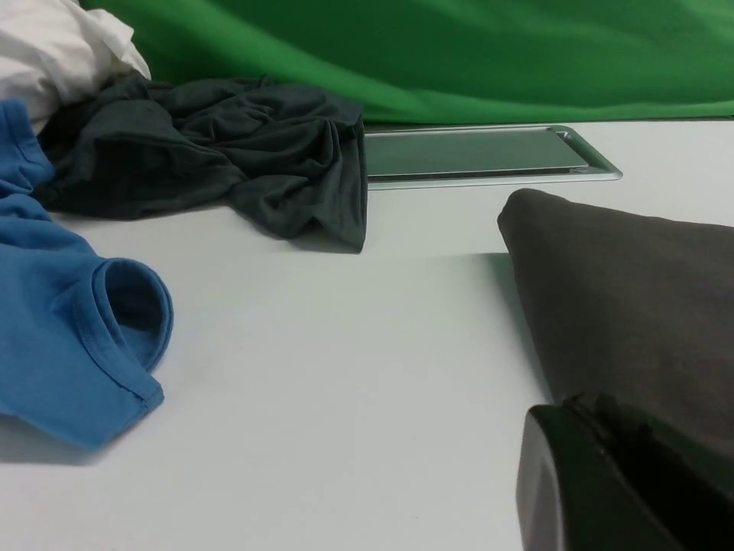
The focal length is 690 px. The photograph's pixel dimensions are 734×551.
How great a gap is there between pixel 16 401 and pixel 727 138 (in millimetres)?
634

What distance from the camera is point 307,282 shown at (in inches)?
17.01

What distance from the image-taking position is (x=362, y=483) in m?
0.300

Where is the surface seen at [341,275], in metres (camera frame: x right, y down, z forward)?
(-0.016, 0.000, 0.440)

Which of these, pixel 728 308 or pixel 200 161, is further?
pixel 200 161

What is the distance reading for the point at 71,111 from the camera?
519mm

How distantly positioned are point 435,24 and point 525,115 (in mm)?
127

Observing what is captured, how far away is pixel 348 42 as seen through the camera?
0.619 meters

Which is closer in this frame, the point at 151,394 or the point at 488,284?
the point at 151,394

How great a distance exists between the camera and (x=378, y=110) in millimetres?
652

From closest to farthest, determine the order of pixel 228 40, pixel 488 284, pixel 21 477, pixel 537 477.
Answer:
pixel 537 477
pixel 21 477
pixel 488 284
pixel 228 40

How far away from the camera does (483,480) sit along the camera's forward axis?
305mm

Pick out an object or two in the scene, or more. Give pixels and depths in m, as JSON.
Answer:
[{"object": "shirt", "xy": [670, 305], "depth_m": 0.362}]

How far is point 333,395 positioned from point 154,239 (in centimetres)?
20.5

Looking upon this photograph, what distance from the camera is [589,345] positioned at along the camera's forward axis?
34.9 cm

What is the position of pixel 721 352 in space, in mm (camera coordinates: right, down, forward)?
(167, 36, 340)

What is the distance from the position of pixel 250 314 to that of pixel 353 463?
128 millimetres

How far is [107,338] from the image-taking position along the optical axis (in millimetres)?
313
